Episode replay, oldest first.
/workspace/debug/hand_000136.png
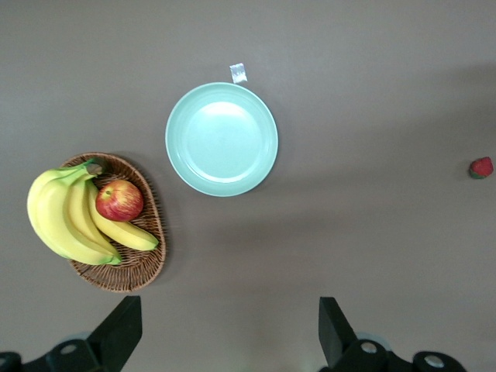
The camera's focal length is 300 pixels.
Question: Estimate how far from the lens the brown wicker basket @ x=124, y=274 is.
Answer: 60.0 centimetres.

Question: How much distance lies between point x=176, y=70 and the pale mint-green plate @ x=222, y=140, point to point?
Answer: 14.6 centimetres.

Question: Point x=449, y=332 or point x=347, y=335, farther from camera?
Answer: Point x=449, y=332.

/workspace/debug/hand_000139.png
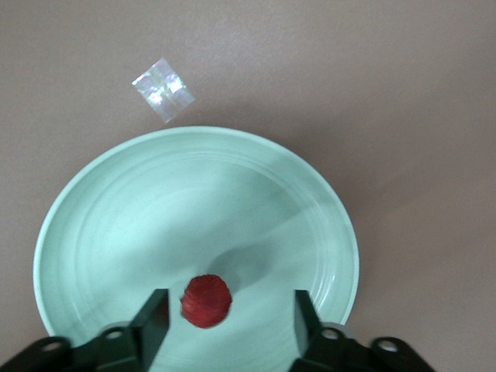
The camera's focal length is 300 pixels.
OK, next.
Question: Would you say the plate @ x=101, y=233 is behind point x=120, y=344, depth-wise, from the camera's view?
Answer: Yes.

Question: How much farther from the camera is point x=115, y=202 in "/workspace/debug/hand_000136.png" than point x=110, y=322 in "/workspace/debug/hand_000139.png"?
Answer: 30.4 centimetres.

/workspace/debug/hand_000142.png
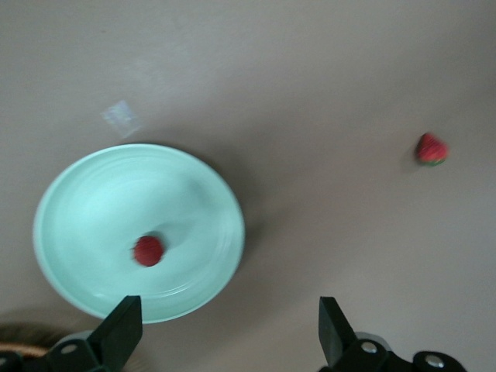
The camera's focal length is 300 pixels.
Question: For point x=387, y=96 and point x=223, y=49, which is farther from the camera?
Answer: Point x=387, y=96.

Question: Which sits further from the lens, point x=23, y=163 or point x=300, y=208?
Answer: Point x=300, y=208.

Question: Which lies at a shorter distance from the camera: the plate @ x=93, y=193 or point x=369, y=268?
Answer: The plate @ x=93, y=193.

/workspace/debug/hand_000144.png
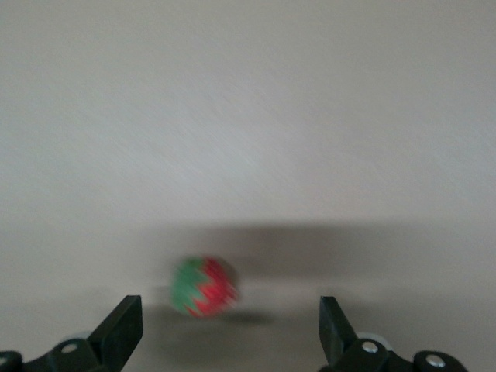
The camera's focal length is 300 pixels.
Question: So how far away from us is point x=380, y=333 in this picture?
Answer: 17.4 centimetres.

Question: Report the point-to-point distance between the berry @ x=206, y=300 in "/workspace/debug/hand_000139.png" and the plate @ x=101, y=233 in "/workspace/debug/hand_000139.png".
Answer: 8.0 centimetres.

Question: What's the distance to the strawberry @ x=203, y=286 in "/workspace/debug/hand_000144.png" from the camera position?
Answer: 16.0 centimetres.

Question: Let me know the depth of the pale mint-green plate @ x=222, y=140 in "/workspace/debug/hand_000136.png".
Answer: 54.3 centimetres.

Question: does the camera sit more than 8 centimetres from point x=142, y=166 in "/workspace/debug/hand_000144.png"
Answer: Yes.

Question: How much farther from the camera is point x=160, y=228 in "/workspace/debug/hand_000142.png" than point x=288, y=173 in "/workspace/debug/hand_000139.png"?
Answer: 13.8 centimetres.

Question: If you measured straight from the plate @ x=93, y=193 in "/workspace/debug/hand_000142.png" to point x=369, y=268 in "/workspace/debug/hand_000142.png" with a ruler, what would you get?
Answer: 34.7 centimetres.

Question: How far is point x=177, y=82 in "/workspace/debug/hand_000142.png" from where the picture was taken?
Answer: 29.2 centimetres.

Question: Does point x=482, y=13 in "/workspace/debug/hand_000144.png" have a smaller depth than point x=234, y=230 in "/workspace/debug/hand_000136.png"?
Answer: Yes.

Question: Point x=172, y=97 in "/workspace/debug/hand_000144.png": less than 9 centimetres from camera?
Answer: No.

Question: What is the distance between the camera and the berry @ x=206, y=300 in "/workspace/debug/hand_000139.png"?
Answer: 18.7 centimetres.

